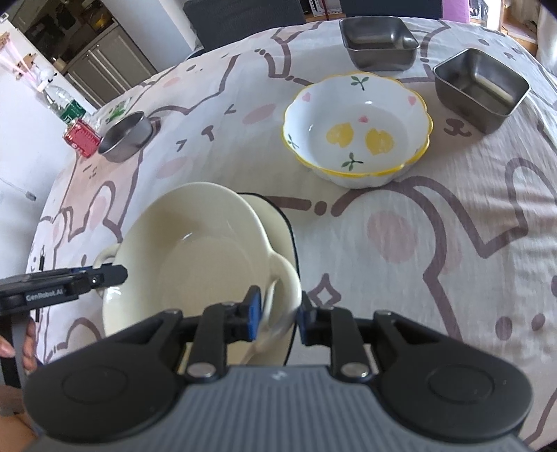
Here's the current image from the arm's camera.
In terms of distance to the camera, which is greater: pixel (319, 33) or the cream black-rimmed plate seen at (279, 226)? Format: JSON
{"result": "pixel (319, 33)"}
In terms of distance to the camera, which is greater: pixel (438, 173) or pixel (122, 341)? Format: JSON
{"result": "pixel (438, 173)"}
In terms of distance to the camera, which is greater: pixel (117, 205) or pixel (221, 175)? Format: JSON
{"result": "pixel (117, 205)"}
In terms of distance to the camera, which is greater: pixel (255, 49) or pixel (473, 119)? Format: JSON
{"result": "pixel (255, 49)"}
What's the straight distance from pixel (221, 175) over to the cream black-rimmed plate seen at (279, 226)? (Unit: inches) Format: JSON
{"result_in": 6.4}
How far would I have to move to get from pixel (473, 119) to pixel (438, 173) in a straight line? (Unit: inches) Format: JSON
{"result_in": 3.8}
